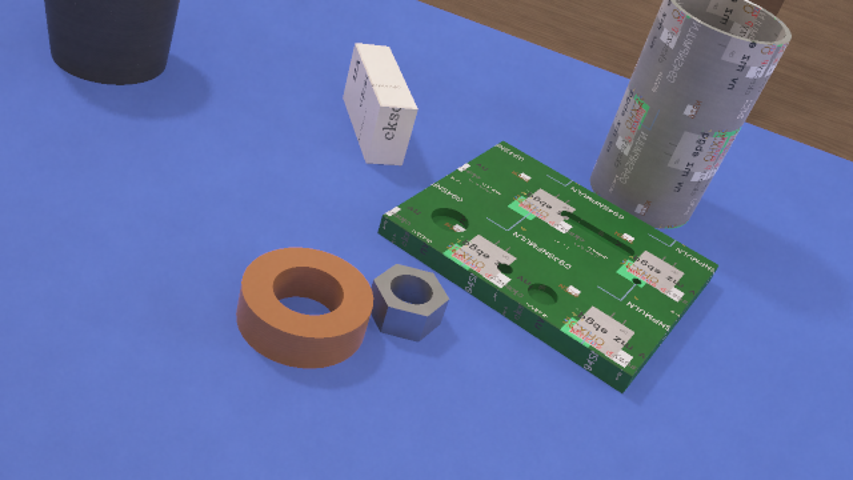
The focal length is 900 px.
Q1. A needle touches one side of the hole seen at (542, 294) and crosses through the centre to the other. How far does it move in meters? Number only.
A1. 0.016

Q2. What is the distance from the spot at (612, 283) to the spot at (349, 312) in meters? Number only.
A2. 0.153

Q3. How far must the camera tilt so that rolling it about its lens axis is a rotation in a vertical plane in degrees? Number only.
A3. 36

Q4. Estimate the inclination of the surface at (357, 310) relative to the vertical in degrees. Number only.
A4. 90

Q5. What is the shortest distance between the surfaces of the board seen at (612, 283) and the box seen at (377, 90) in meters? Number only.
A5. 0.030

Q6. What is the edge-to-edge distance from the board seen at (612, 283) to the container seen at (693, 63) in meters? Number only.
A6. 0.013

